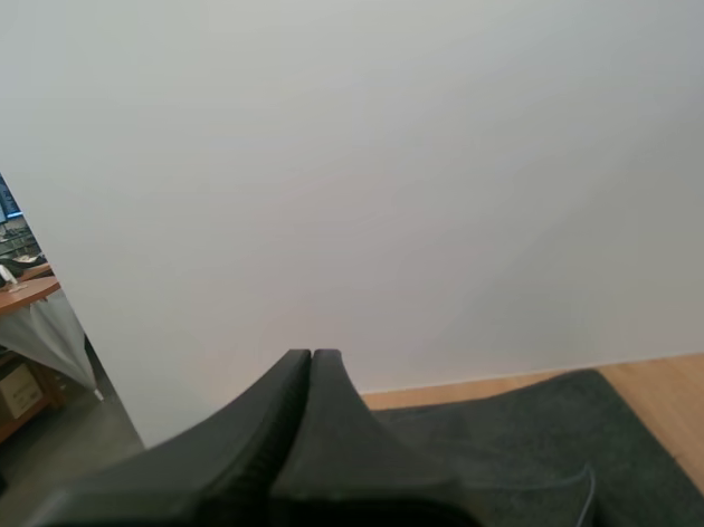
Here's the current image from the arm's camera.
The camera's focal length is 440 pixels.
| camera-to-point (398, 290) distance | 0.51 m |
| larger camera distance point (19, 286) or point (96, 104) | point (19, 286) |
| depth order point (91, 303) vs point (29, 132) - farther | point (91, 303) |
